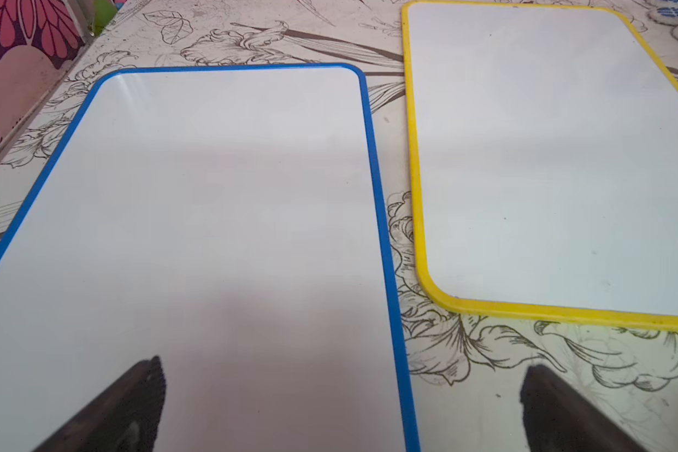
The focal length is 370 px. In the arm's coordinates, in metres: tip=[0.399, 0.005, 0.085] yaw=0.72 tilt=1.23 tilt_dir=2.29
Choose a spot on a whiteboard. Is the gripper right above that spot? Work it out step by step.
Whiteboard: pixel (194, 245)
Where the gripper would land: (343, 442)
Offset right in the image ≈ -0.081 m
Offset up in the image ≈ 0.085 m
Image right, in the arm's axes = (cos(yaw), sin(yaw)) = (cos(0.72), sin(0.72)) = (0.752, 0.659)
Image up, in the arm's axes = (-sin(yaw), cos(yaw)) = (-0.659, 0.752)
Move = offset right × image right + offset up × image up = -0.081 × (0.752, 0.659) + 0.085 × (-0.659, 0.752) = (-0.117, 0.011) m
Target = tip + move = (0.399, 0.005) + (-0.117, 0.011) = (0.282, 0.016) m
Distance to move = √((-0.117)² + 0.011²) = 0.118 m
Lined up (within 0.02 m)? 0.118 ≥ 0.02, so no
